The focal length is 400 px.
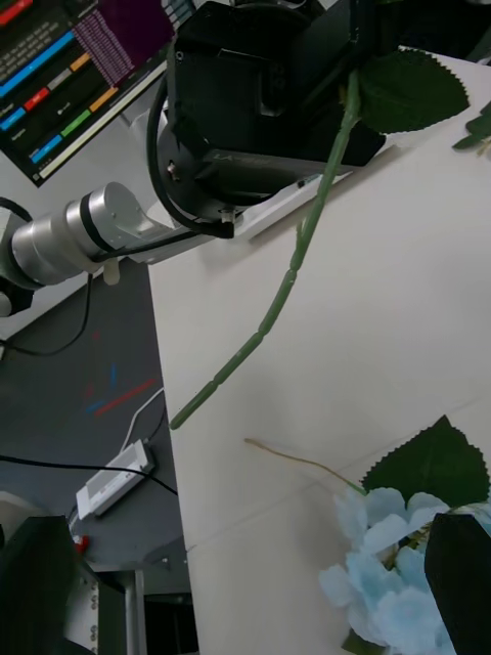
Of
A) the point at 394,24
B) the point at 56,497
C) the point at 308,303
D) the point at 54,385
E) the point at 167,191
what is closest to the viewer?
the point at 394,24

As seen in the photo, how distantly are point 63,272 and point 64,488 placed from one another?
1632 mm

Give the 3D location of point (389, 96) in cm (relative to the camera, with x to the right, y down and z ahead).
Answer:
(6.3, -9.9, 16.9)

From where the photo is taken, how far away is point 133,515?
147.1 centimetres

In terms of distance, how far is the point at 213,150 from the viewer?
196 mm

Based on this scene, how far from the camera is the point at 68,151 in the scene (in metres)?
1.75

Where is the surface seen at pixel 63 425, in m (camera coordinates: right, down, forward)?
(-0.888, 0.485, 2.015)

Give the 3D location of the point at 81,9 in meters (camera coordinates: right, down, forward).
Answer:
(-0.638, -1.283, 1.597)

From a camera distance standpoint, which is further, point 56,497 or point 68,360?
point 68,360

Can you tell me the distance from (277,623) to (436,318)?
0.35 m

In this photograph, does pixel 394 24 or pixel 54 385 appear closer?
pixel 394 24

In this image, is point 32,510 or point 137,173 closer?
point 32,510

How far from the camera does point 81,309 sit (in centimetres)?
265.8

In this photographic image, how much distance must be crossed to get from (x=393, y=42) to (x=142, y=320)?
2128 millimetres

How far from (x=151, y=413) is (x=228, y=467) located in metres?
1.30

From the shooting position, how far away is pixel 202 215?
0.28 metres

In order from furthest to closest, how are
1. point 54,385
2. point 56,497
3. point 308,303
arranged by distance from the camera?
point 54,385
point 56,497
point 308,303

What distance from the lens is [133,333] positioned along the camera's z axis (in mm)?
2174

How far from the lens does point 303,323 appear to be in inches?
22.07

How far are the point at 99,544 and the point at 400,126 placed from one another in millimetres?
1677

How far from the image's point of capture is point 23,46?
1526 mm

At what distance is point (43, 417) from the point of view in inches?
84.73

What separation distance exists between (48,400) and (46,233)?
2081mm
